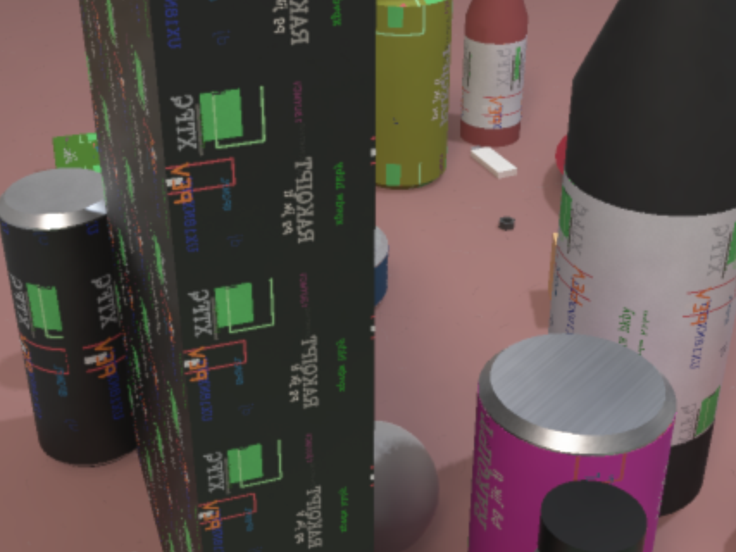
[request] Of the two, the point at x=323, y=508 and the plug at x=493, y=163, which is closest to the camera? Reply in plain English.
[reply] Between the point at x=323, y=508 and the plug at x=493, y=163, the one closer to the camera is the point at x=323, y=508.
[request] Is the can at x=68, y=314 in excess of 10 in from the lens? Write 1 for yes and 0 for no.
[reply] 1
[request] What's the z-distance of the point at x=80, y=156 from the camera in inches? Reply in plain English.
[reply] The distance from the camera to the point at x=80, y=156 is 30.2 in.
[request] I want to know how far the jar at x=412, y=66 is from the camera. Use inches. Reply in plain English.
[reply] The distance from the camera to the jar at x=412, y=66 comes out to 28.8 in.
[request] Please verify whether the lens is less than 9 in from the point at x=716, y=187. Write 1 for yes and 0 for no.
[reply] 0
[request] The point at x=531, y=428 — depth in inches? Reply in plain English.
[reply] The camera sees the point at x=531, y=428 at a depth of 14.5 in.
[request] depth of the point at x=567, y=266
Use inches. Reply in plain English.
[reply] Relative to the camera, the point at x=567, y=266 sits at a depth of 18.5 in.
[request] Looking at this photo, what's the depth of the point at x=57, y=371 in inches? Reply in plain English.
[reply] The point at x=57, y=371 appears at a camera distance of 19.7 in.
